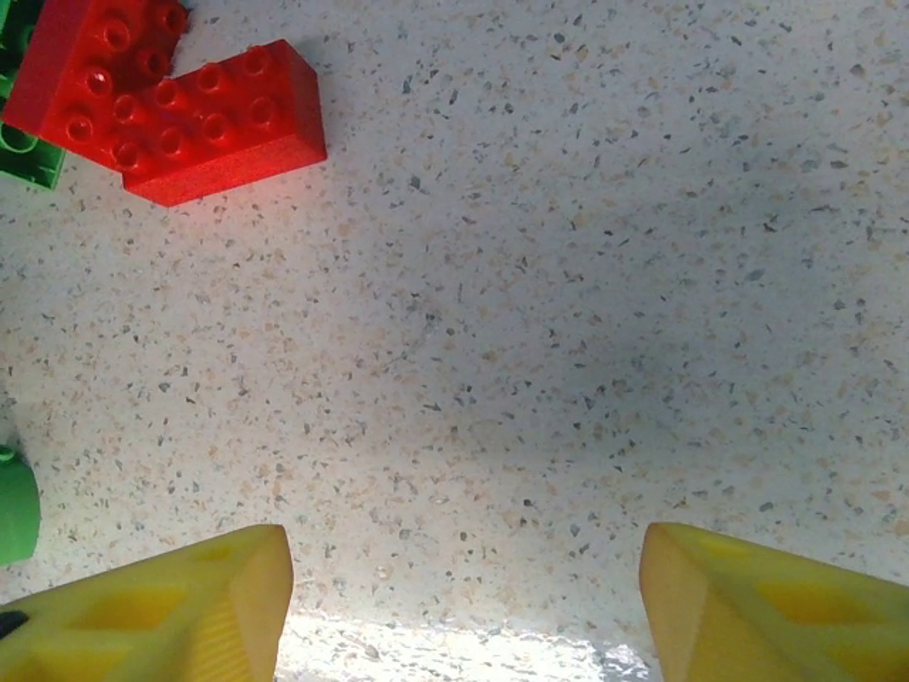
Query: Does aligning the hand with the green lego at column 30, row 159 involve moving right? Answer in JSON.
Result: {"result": false}
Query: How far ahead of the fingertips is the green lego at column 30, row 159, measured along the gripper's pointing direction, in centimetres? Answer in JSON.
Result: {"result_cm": 14.2}
